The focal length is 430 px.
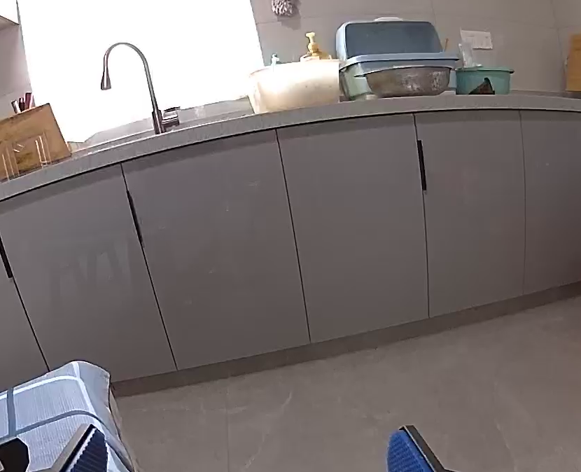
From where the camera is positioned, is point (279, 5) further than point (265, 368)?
Yes

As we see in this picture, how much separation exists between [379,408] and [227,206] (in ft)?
2.226

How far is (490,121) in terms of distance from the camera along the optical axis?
1.220 metres

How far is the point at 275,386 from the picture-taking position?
1238 millimetres

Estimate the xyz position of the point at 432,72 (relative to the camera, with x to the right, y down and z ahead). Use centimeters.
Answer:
(44.9, -52.8, 125.0)

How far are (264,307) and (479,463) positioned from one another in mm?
734

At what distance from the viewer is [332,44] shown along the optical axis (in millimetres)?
1631

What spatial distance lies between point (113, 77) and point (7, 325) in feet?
2.918

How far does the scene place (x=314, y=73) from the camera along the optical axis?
1139 millimetres

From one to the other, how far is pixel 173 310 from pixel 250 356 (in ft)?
0.923

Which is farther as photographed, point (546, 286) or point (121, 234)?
point (546, 286)

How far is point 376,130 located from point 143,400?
42.37 inches

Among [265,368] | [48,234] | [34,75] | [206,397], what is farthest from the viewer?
[34,75]

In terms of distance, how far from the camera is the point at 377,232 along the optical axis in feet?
4.095

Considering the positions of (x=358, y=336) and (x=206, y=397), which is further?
(x=358, y=336)

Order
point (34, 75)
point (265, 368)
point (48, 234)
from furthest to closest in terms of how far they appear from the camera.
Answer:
point (34, 75) > point (265, 368) > point (48, 234)

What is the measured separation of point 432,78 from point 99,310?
124.3 cm

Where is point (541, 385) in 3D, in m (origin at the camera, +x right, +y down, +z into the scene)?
(0.723, 0.379, 1.021)

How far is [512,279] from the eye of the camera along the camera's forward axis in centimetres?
136.7

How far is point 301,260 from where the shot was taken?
4.041 ft

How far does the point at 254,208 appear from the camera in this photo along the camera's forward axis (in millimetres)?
1173

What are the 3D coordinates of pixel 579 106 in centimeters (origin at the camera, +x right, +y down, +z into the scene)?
(103.4, -51.5, 124.8)

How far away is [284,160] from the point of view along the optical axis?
45.51 inches
